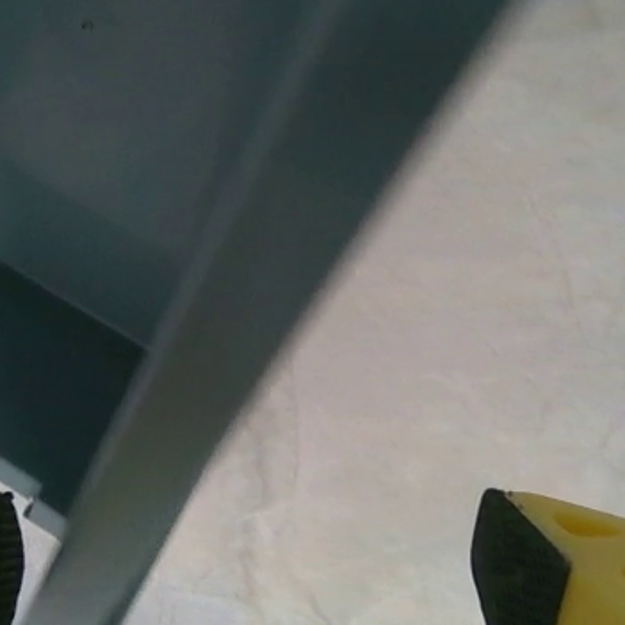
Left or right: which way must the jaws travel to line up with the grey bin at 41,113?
left
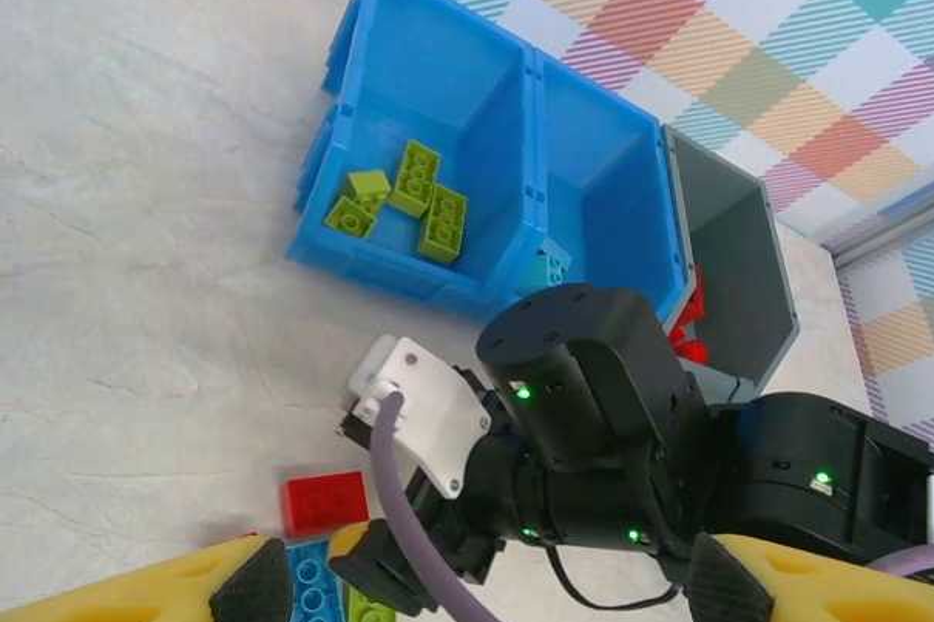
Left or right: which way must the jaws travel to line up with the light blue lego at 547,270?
right
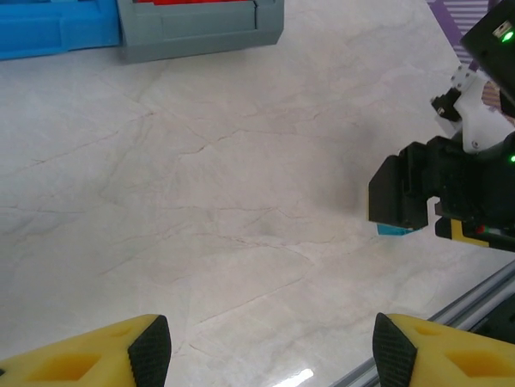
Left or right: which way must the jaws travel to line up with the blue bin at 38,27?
left
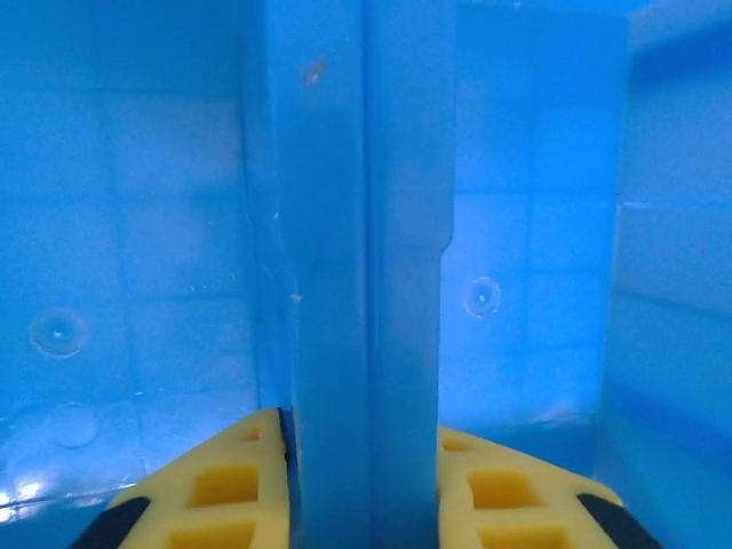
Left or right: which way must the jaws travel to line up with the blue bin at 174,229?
left
